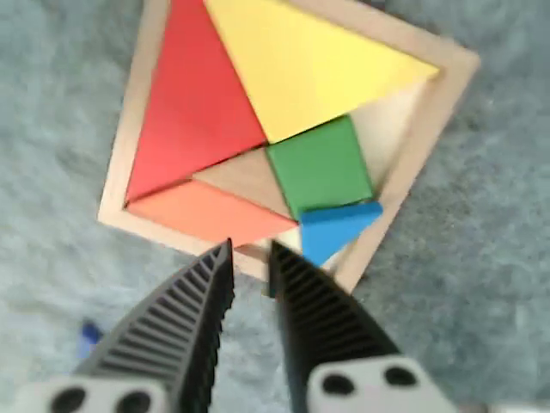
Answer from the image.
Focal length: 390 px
the surface at column 460, row 133 camera depth (centimetres)	16
range to the surface at column 242, row 294 (centimetres)	20
estimated depth of the surface at column 42, row 116 (centimetres)	17
